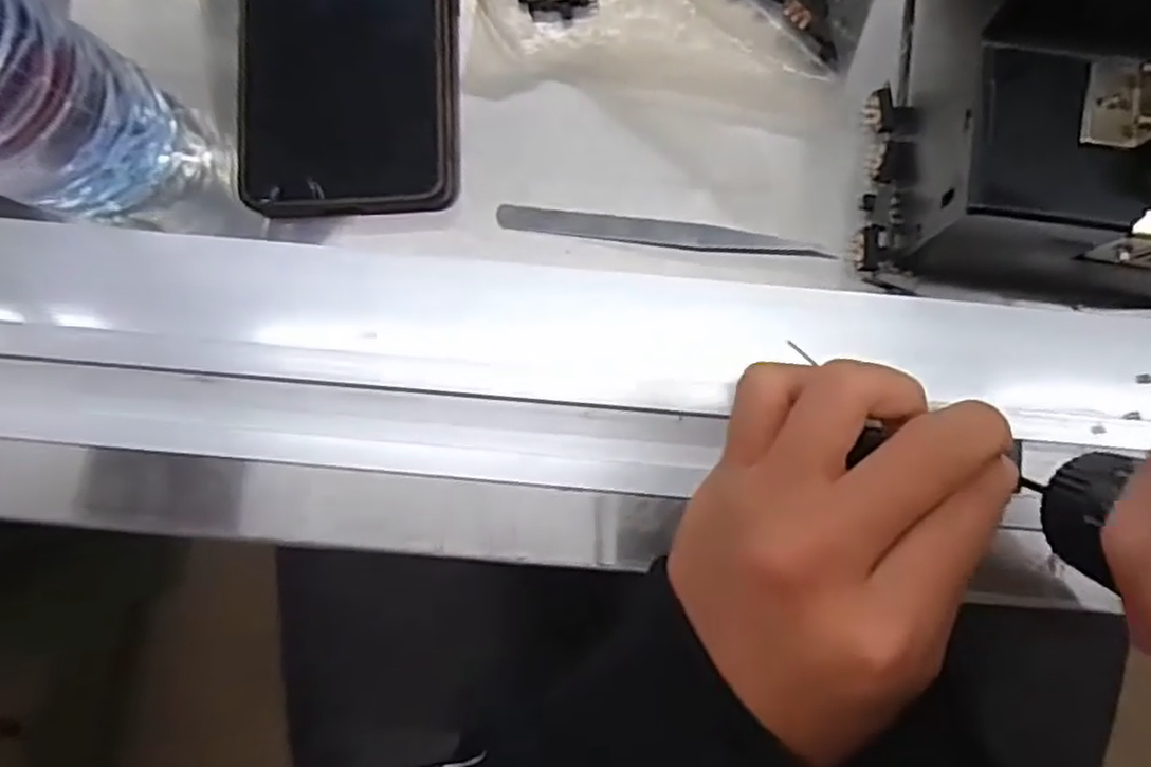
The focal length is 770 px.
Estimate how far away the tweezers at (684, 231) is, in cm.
29.5
